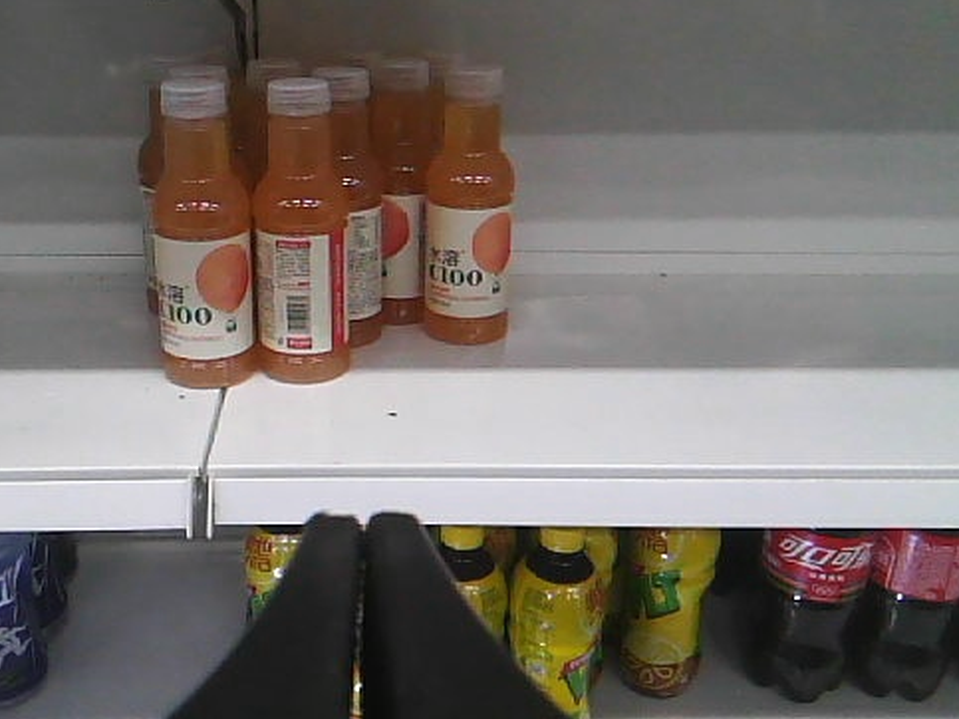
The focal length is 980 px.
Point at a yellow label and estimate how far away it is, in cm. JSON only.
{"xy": [672, 559], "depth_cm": 76.0}
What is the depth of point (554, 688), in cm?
70.8
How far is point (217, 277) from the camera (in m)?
0.637
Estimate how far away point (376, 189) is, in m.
0.695
